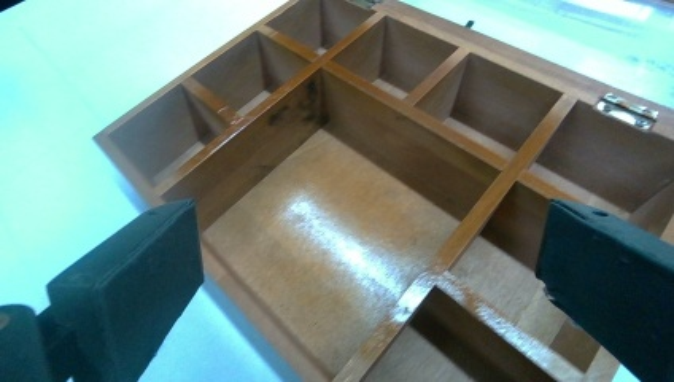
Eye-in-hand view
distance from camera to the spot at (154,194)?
17.5 cm
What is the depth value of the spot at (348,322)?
18.0 cm
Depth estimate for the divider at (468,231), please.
14.7 cm
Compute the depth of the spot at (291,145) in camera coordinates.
23.3 cm
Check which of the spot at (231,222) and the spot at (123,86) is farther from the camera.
The spot at (123,86)
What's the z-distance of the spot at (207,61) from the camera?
22.3 cm
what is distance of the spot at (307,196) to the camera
22.1 cm
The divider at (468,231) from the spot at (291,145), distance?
13.1 cm
